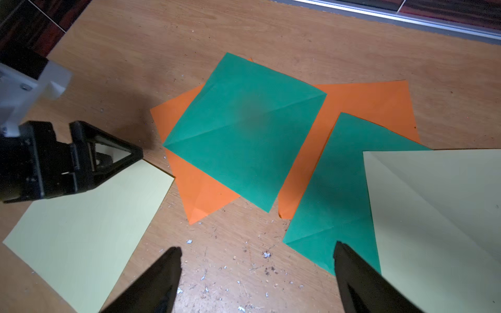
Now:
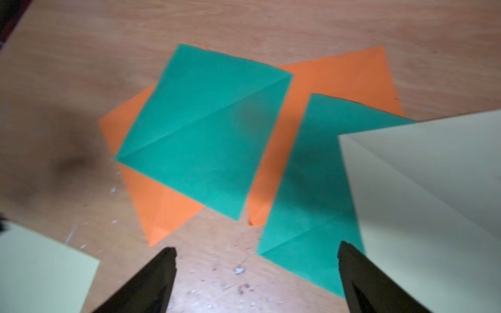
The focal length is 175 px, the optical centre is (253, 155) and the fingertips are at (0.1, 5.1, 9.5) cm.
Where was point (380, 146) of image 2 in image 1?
[397, 165]
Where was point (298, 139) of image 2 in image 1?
[327, 150]
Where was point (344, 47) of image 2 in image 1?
[373, 76]
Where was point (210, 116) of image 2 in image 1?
[250, 119]
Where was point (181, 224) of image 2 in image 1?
[218, 209]
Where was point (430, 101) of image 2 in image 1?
[444, 134]
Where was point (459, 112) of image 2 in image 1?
[468, 146]
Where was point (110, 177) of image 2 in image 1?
[157, 160]
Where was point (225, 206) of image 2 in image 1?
[258, 198]
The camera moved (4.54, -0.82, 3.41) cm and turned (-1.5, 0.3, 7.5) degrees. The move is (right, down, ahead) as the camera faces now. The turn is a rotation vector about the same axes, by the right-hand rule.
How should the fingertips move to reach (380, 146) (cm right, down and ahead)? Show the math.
Same point in image 1: (397, 165)
Lens distortion: small
Corrected for the turn = (397, 165) rotated by (1.5, -0.3, -7.5) degrees = (395, 142)
Disparity in x = 395 - 380 = 15 px
Pixels from centre = 395 - 253 = 142 px
Depth = (focal length * move right - pixels from centre * move ahead) / disparity = (175 * 4.54 - 142 * 3.41) / 15 = (794.5 - 484.22) / 15 = 310.28 / 15 = 20.7 cm
Right of the camera = (x - centre x) * depth / focal length = (380 - 253) * 20.7 / 175 = 15.0 cm
Down from the camera = (y - centre y) * depth / focal length = (146 - 155) * 20.7 / 175 = -1.1 cm
From the fingertips = (right, down, depth) - fingertips = (15.0, -1.1, 20.7) - (0.1, 5.1, 9.5) = (14.9, -6.2, 11.2) cm
Would closing now pinch that exact spot? no
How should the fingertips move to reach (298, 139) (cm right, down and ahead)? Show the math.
Same point in image 1: (327, 150)
Lens distortion: small
Corrected for the turn = (327, 150) rotated by (1.5, -0.3, -7.5) degrees = (324, 136)
Disparity in x = 324 - 298 = 26 px
Pixels from centre = 324 - 253 = 71 px
Depth = (focal length * move right - pixels from centre * move ahead) / disparity = (175 * 4.54 - 71 * 3.41) / 26 = (794.5 - 242.11) / 26 = 552.39 / 26 = 21.2 cm
Right of the camera = (x - centre x) * depth / focal length = (298 - 253) * 21.2 / 175 = 5.5 cm
Down from the camera = (y - centre y) * depth / focal length = (139 - 155) * 21.2 / 175 = -1.9 cm
From the fingertips = (right, down, depth) - fingertips = (5.5, -1.9, 21.2) - (0.1, 5.1, 9.5) = (5.4, -7.0, 11.7) cm
Would closing now pinch that exact spot? no
